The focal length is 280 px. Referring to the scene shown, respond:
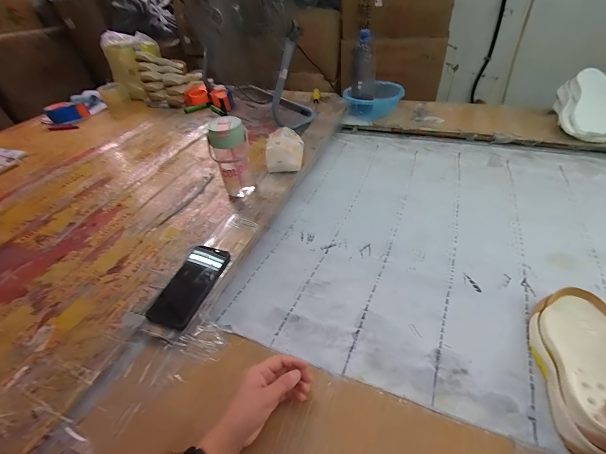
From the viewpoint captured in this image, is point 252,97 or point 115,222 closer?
point 115,222

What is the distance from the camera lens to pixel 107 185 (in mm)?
824

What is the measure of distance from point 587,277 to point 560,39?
1671 millimetres

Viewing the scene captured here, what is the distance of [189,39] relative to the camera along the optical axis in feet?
7.390

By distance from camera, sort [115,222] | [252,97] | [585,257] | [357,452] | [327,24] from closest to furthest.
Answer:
[357,452]
[585,257]
[115,222]
[252,97]
[327,24]

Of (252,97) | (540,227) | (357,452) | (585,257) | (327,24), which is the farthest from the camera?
(327,24)

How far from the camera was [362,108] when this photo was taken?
1.050 meters

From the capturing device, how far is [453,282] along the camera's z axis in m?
0.545

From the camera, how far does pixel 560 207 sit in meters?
0.674

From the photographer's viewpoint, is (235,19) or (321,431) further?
(235,19)

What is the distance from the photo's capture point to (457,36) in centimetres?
189.5

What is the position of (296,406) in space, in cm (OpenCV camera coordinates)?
(-0.9, 24.4, 38.4)

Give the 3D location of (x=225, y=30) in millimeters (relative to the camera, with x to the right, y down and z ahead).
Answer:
(-270, -686, 987)

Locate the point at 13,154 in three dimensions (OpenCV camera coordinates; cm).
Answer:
(-101.9, -25.6, 99.6)

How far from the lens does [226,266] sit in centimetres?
56.0

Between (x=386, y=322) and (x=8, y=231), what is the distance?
0.928m

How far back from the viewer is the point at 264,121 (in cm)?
110.9

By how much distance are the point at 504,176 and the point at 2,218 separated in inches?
53.18

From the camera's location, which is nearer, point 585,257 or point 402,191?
point 585,257

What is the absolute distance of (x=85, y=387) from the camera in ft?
1.385

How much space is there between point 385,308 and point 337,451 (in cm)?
24.1

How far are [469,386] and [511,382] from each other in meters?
0.061

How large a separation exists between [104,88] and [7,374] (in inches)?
51.62
